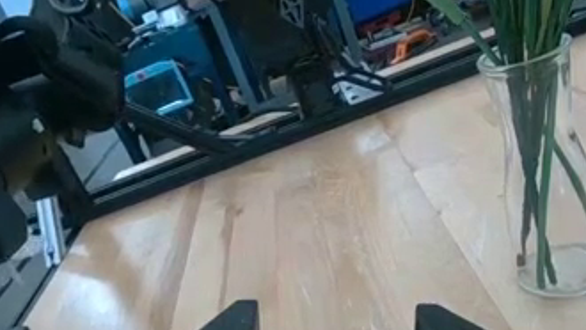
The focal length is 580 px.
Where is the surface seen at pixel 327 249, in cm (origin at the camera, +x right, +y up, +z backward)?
(2.9, -7.1, -47.9)

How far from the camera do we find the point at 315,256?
47.4cm

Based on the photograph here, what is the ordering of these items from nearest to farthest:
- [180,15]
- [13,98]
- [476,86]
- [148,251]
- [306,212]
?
[13,98]
[306,212]
[148,251]
[476,86]
[180,15]

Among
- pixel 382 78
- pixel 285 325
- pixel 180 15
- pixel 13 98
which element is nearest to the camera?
pixel 13 98

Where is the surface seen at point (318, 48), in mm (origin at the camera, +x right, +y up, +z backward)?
(32, 142, -735)

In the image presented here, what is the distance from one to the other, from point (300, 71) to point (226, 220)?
0.765 ft

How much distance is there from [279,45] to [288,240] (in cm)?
27.6

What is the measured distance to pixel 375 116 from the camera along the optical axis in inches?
28.77

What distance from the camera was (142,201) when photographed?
77.7 centimetres

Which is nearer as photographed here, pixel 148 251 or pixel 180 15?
pixel 148 251

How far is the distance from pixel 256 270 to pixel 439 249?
15.8 centimetres

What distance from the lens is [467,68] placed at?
29.06 inches

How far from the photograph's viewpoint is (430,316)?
0.322 ft

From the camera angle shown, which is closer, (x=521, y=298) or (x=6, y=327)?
(x=521, y=298)

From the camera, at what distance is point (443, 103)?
0.68 m

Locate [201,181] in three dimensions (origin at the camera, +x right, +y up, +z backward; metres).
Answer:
(-0.119, -0.023, -0.756)

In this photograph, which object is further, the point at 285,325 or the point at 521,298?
the point at 285,325

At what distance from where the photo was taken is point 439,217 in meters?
0.46

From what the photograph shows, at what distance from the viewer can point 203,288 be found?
0.50 meters

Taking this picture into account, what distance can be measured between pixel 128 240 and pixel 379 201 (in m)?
0.31

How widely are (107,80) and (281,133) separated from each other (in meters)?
0.40

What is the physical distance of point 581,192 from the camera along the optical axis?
324 millimetres

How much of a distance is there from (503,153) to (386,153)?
132mm
